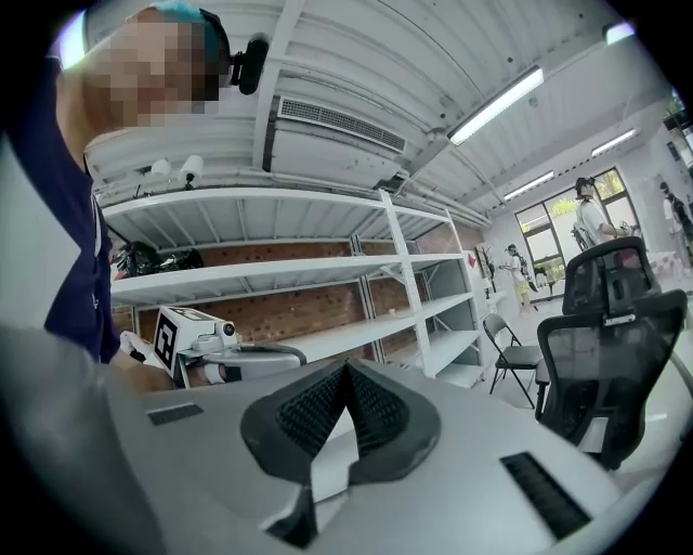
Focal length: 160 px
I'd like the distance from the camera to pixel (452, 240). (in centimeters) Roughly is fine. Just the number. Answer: 166
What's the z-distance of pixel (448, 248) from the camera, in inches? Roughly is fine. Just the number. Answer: 67
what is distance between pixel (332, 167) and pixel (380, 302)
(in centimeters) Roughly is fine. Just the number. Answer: 148
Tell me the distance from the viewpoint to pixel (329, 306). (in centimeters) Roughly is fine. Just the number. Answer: 145
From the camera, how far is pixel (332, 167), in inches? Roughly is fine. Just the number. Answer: 57
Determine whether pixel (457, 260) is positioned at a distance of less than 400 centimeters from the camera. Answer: Yes
